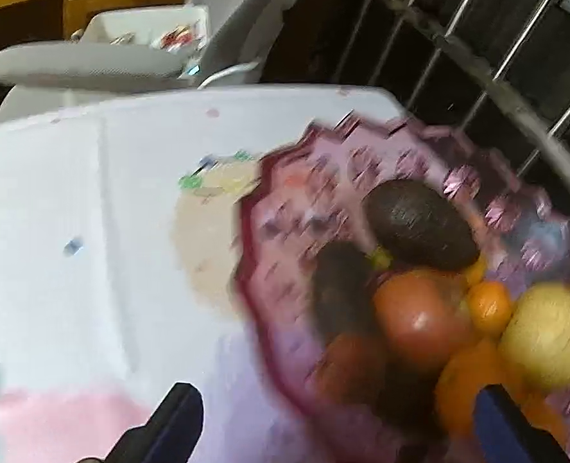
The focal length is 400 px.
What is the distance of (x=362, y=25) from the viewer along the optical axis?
693 millimetres

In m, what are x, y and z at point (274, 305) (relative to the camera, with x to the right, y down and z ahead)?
(-0.005, 0.033, 0.176)

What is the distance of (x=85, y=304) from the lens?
21.3 centimetres

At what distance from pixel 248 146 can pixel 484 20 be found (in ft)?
1.295

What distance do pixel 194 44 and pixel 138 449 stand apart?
0.750m

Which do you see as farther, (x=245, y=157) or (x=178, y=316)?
(x=245, y=157)

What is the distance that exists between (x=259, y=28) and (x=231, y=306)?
42.0cm

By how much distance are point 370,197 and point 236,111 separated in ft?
0.572

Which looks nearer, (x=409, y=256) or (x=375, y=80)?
(x=409, y=256)

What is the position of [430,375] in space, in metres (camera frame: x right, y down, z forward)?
(0.073, 0.072, 0.181)

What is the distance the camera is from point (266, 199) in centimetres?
20.3

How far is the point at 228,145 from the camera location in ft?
1.063

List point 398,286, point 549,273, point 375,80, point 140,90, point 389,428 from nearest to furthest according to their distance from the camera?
point 389,428, point 398,286, point 549,273, point 140,90, point 375,80

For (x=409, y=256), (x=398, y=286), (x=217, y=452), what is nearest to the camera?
(x=217, y=452)

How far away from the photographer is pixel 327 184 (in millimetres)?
252

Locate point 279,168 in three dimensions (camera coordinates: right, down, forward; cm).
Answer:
(-0.3, -3.5, 21.7)

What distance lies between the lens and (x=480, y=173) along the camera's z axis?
288 mm

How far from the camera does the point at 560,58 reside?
0.358m

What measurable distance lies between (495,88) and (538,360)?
397mm

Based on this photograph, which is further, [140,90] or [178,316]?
[140,90]

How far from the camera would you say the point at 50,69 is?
32.8 cm

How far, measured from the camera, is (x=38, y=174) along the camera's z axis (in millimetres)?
265

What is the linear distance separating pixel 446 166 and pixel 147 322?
0.793 feet
